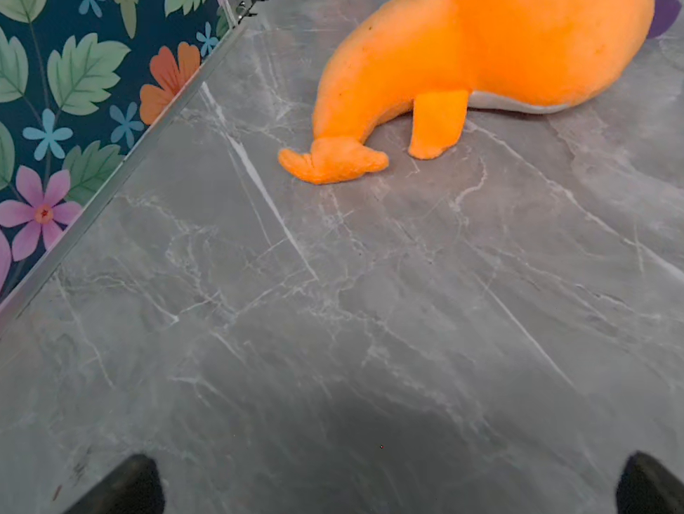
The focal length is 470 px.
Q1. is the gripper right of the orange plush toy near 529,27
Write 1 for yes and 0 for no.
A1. 0

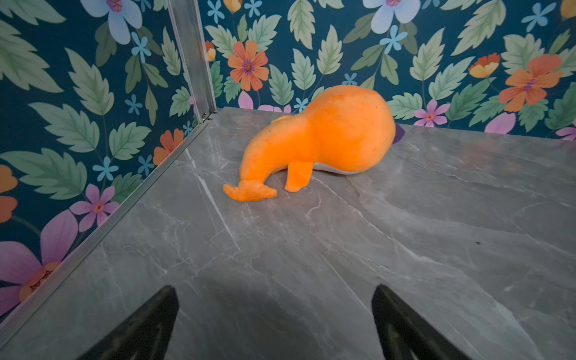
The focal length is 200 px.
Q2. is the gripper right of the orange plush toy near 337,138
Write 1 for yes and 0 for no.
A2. 0

